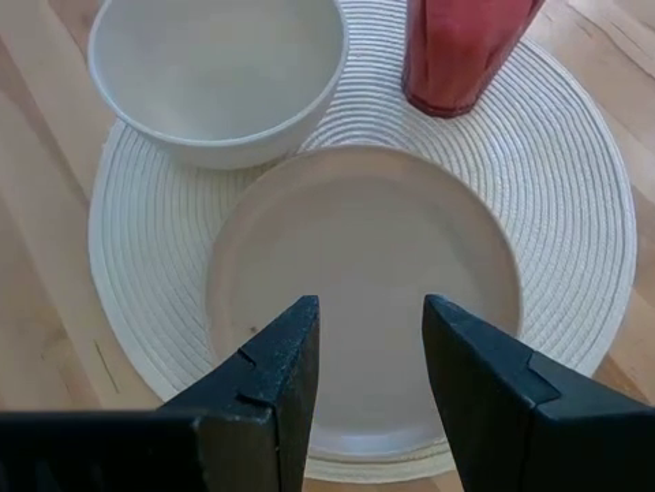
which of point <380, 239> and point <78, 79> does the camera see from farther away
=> point <78, 79>
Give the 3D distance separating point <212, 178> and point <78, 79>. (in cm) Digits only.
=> 13.9
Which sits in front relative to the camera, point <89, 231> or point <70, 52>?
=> point <89, 231>
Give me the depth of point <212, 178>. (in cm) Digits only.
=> 30.8
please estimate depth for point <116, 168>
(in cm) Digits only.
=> 31.0
